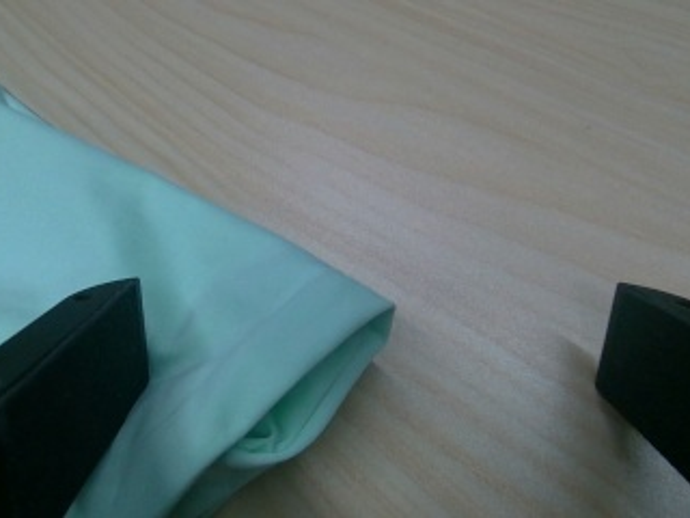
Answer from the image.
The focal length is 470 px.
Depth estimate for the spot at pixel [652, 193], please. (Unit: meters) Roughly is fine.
Somewhere near 0.12 meters.
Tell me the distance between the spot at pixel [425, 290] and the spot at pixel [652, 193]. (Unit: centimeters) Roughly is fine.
The distance is about 6 centimeters.
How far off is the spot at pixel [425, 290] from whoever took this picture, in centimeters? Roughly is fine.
Roughly 11 centimeters.
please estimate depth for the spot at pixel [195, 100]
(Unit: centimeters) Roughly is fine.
Roughly 15 centimeters from the viewpoint.
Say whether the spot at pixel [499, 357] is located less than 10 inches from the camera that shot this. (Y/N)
Y
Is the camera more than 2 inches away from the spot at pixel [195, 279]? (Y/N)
Y
